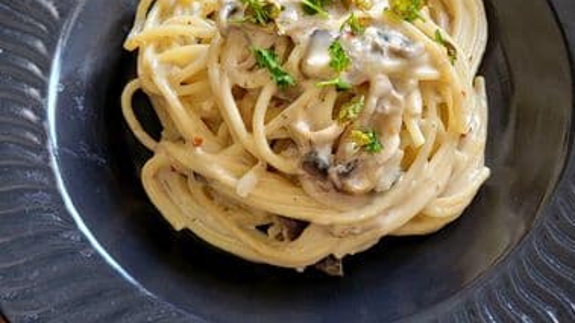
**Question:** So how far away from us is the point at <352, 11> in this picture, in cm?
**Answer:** 54 cm

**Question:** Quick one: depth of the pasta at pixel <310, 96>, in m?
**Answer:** 0.53 m

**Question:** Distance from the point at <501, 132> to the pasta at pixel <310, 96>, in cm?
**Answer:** 7 cm

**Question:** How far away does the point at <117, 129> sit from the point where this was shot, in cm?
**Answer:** 56 cm

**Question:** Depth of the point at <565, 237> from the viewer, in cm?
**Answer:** 50 cm

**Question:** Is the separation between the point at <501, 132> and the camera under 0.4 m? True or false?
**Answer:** false

